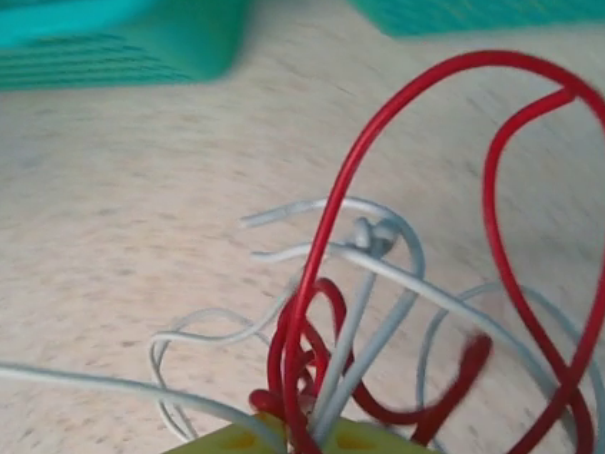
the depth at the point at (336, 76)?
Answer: 27.6 centimetres.
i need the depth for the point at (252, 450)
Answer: 7.7 centimetres.
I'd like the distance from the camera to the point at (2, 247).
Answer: 32.2 centimetres.
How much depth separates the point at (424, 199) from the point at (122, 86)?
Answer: 8.0 centimetres.
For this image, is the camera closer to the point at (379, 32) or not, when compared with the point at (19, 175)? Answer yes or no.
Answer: Yes.
